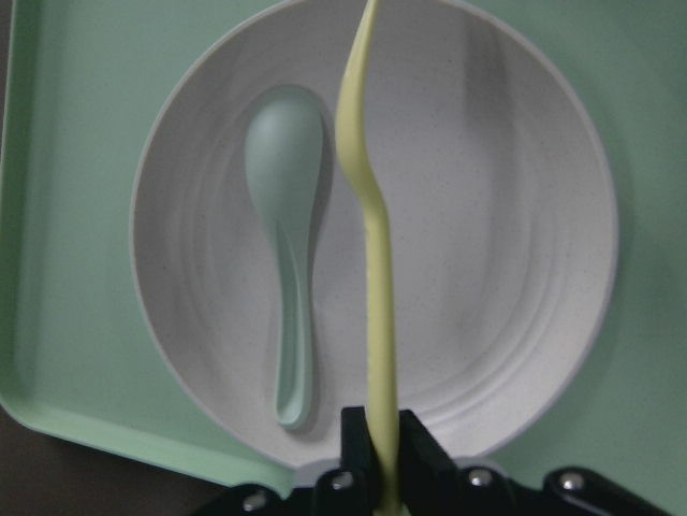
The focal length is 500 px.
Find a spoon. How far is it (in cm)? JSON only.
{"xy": [284, 137], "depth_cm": 21.4}
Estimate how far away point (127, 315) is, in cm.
25.2
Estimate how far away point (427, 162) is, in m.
0.21
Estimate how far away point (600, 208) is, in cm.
18.0
